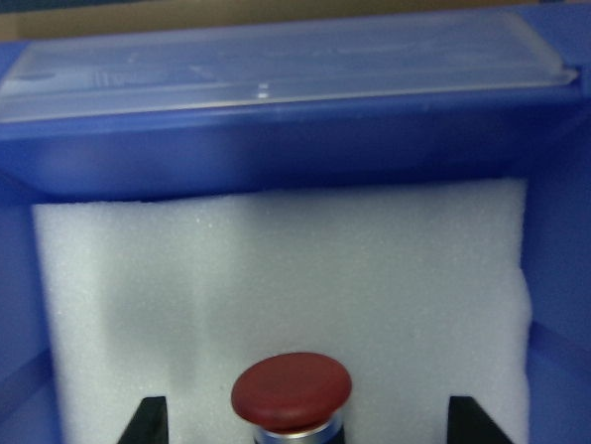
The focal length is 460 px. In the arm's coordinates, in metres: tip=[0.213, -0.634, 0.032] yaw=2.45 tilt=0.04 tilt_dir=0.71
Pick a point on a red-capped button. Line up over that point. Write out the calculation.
Red-capped button: pixel (293, 390)
Going straight down, the gripper lands at: (311, 405)
Gap right in the picture ≈ -0.006 m
Gap up in the picture ≈ 0.004 m
Picture right, in the arm's axes = (cos(yaw), sin(yaw)) = (cos(2.45), sin(2.45)) = (-0.770, 0.638)
Picture up, in the arm's axes = (-sin(yaw), cos(yaw)) = (-0.638, -0.770)
Move = gap right × picture right + gap up × picture up = -0.006 × (-0.770, 0.638) + 0.004 × (-0.638, -0.770) = (0.002, -0.007) m
Goal = tip + move = (0.213, -0.634) + (0.002, -0.007) = (0.215, -0.641) m
Distance to move = √(0.002² + (-0.007)²) = 0.007 m
Lined up already (within 0.02 m)? 0.007 < 0.02, so yes
